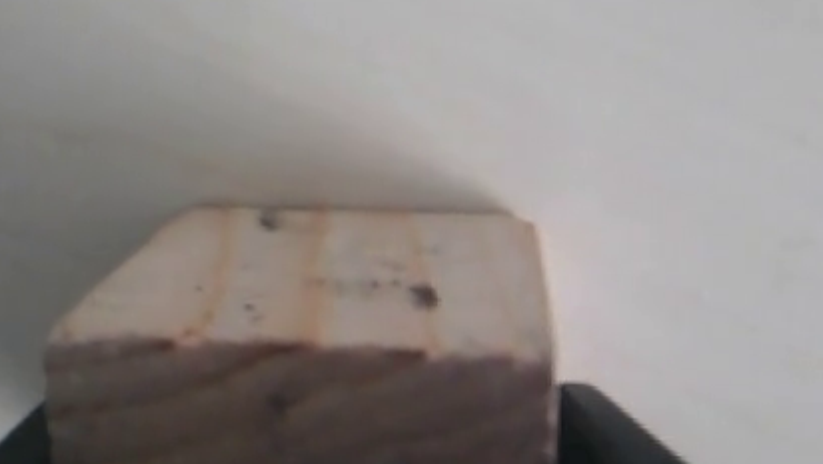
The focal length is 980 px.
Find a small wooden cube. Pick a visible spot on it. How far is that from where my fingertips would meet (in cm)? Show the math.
Where the fingertips would meet: pixel (323, 462), depth ≈ 12.0 cm
Small wooden cube: pixel (302, 401), depth ≈ 9.3 cm
Forward = object depth - fingertip depth = 9.3 - 12.0 = -2.7 cm
Right of the fingertips ≈ -0.2 cm
Down from the fingertips ≈ -1.3 cm
Total distance = √(forward² + right² + down²) = √((-2.7)² + (-0.2)² + (-1.3)²) = 3.0 cm
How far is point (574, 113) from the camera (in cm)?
13.4
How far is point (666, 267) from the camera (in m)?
0.136
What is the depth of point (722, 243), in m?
0.134
